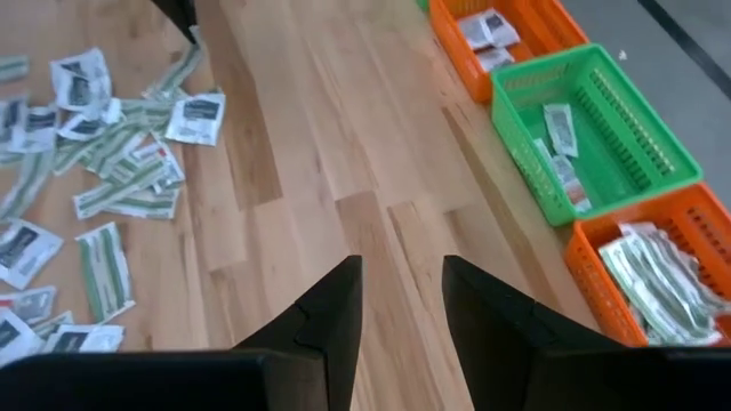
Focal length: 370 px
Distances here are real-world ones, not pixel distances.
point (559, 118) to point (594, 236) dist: 5.2 inches
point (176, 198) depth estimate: 13.7 inches
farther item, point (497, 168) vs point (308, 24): point (308, 24)
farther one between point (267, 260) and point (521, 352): point (267, 260)
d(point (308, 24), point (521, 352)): 18.2 inches
